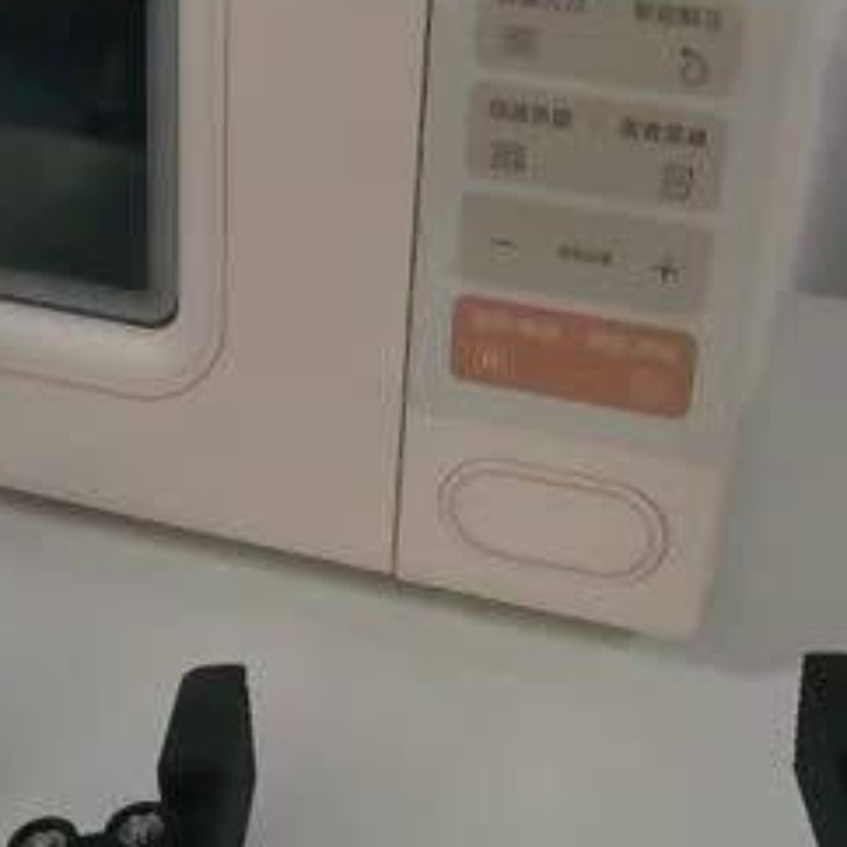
> Let me know the length of the button.
A: 8.5 centimetres B: 4.0 centimetres C: 12.5 centimetres D: 5.8 centimetres
D
> How far into the scene is the button, counting from the camera?
A: 34.7 centimetres B: 16.2 centimetres C: 7.6 centimetres
A
> Quick check: how far is the button at (558, 516) from the key panel at (593, 239)?
A: 0.8 centimetres B: 3.6 centimetres C: 1.7 centimetres D: 7.7 centimetres
D
> what is distance of the key panel to the camera
A: 31.4 centimetres B: 20.6 centimetres
A
